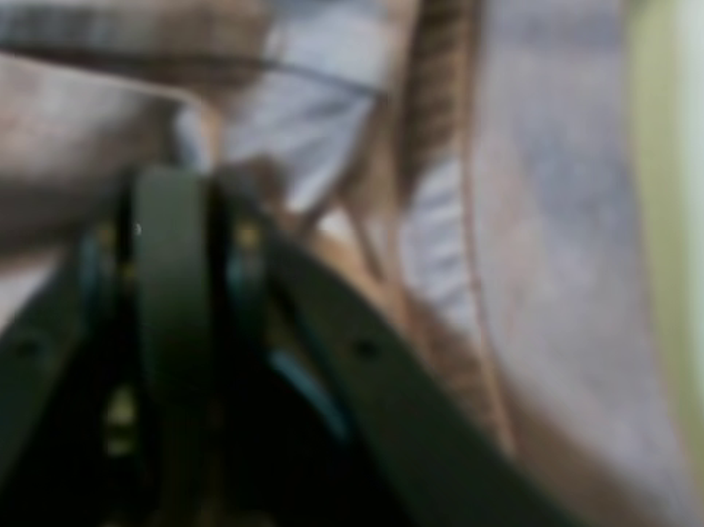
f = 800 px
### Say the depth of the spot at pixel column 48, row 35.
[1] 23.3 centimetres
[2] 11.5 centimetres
[2]

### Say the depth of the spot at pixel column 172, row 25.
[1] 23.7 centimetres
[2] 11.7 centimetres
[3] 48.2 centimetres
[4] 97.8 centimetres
[2]

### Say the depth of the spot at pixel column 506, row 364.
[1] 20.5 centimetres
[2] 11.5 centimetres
[2]

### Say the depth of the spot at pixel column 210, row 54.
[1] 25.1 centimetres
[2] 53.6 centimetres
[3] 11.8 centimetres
[3]

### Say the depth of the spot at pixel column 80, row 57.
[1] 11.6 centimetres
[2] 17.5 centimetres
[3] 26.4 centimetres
[1]

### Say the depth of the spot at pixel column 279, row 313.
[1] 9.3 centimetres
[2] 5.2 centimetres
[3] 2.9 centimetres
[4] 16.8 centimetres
[1]

